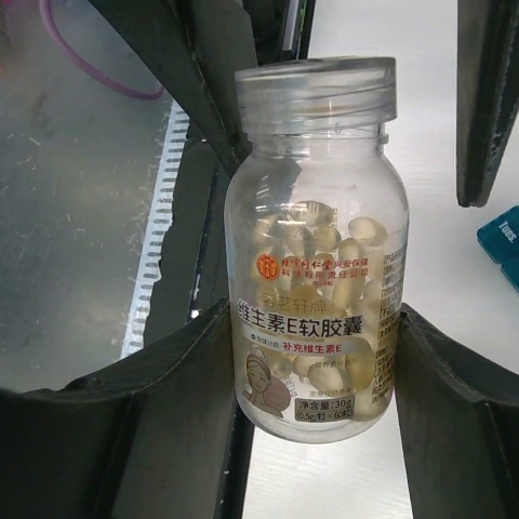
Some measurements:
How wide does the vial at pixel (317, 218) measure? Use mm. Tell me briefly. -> Close to 48 mm.
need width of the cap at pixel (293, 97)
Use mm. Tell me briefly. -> 14 mm
